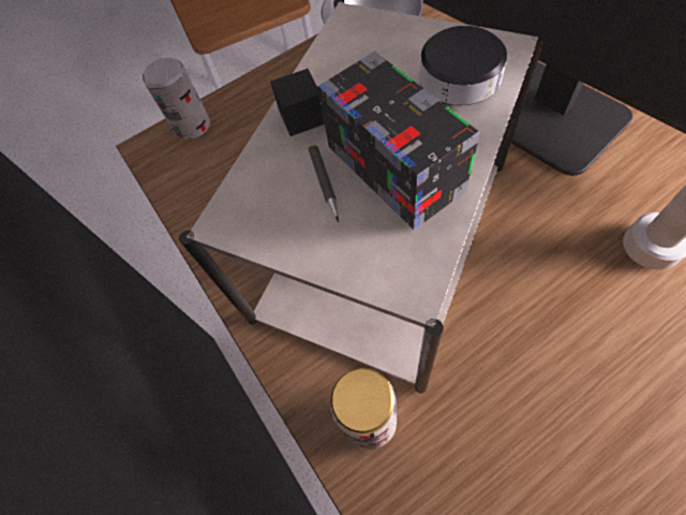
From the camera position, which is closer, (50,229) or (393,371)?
(393,371)

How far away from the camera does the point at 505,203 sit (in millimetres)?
677

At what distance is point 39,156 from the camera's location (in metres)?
2.036

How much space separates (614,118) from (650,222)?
8.15 inches

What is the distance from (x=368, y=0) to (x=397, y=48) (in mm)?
441

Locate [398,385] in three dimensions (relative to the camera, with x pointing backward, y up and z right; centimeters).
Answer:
(-57.2, -15.9, 6.9)

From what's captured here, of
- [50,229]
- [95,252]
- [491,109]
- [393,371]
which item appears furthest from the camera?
[95,252]

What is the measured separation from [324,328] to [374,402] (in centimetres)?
18.7

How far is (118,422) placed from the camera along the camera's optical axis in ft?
1.670

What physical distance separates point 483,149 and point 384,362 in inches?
11.16

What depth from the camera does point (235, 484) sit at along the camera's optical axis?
75.9 cm

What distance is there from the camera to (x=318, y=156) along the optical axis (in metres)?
0.449

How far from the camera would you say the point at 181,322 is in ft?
3.952

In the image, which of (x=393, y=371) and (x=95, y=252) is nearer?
(x=393, y=371)

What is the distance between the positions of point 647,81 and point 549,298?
0.994ft

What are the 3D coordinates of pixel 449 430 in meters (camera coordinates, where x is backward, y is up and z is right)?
(-0.542, -0.204, 0.126)

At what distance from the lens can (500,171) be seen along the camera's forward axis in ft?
2.311

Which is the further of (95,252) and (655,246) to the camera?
(95,252)

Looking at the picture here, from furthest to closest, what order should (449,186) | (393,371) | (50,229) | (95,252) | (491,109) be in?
(95,252)
(50,229)
(393,371)
(491,109)
(449,186)

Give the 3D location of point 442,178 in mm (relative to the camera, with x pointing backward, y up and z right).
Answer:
(-371, 64, 80)

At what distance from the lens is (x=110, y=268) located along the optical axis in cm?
88.6

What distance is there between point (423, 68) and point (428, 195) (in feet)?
0.539

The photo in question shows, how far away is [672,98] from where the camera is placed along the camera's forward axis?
57.7 centimetres
